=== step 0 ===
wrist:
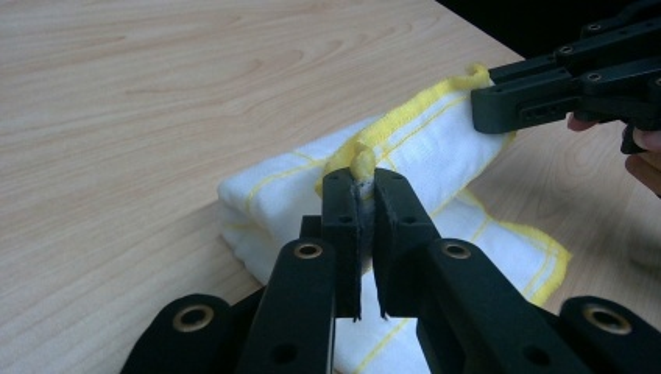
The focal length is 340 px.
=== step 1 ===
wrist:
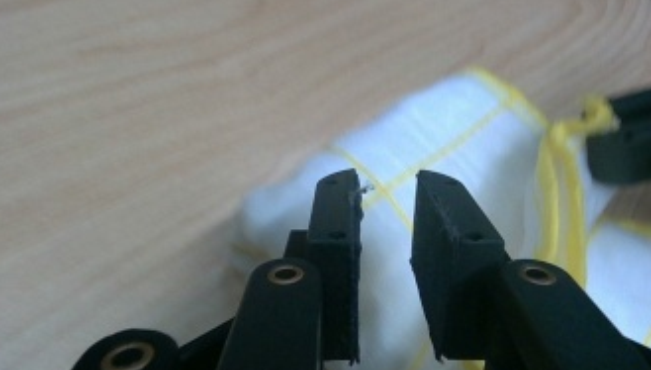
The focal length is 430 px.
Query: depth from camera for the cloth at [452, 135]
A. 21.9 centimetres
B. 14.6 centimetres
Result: B.
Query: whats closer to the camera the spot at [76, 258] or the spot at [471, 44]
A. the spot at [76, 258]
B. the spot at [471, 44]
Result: A.
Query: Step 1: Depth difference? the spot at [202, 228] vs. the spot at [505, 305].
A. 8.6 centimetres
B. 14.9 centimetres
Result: A.
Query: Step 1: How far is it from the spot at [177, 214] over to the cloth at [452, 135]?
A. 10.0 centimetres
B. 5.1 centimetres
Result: A.
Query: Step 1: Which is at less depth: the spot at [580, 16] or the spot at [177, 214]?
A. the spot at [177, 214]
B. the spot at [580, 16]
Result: A.
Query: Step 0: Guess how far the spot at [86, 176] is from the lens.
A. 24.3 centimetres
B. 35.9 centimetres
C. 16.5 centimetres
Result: C.
